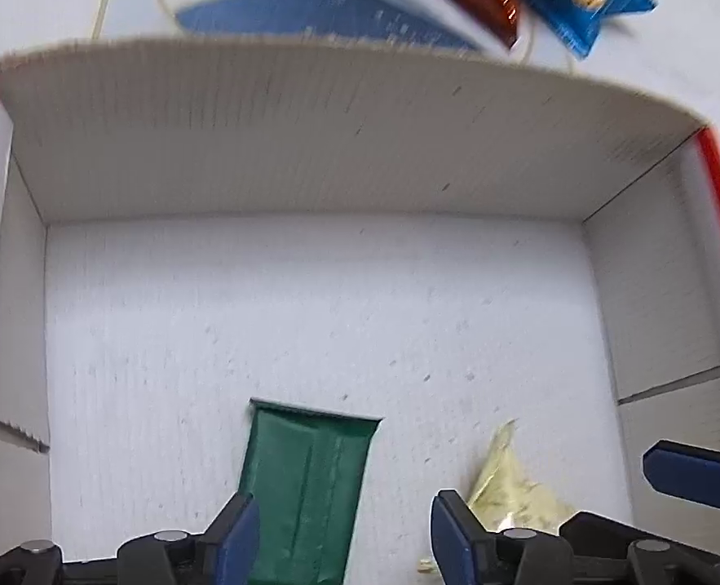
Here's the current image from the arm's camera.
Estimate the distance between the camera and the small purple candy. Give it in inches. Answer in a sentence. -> I don't see any small purple candy in this image.
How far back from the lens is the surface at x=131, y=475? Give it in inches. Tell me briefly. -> 8.9in from the camera.
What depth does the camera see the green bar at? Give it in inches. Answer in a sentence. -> Its depth is about 8.9in.
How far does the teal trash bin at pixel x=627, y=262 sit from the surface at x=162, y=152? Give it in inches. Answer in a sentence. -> I can't tell, because I don't see any teal trash bin.
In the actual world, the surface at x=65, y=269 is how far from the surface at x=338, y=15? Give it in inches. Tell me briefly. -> Close to 8.3in.
